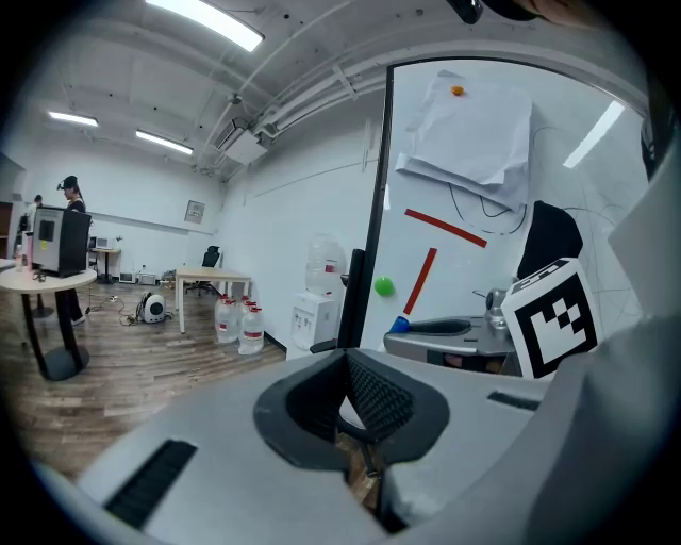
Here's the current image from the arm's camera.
How much depth separates the surface at (435, 307) from the surface at (282, 256)? Use feet. Answer in JSON.
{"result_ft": 5.5}

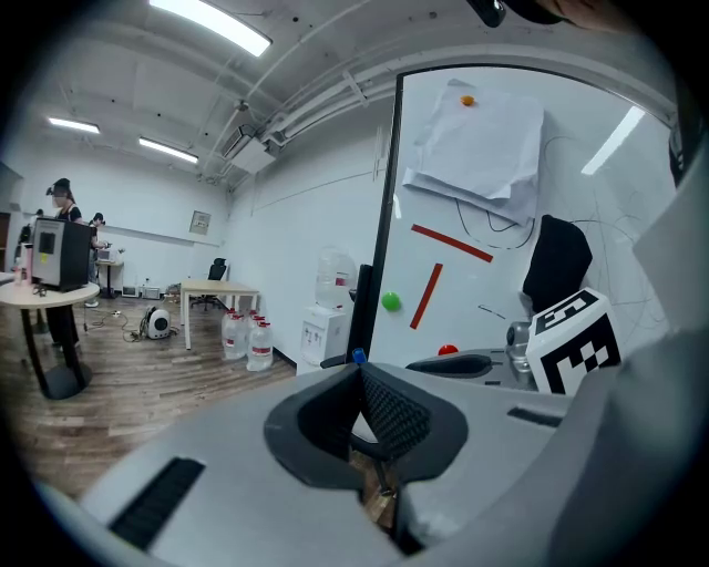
How much depth separates the surface at (454, 164) from the surface at (329, 333)? Use feet. Answer in JSON.
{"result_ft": 3.2}

